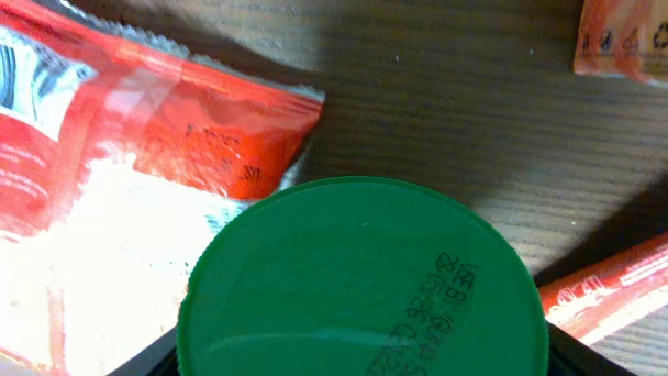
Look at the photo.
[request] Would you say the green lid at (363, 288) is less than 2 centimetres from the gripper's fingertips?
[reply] no
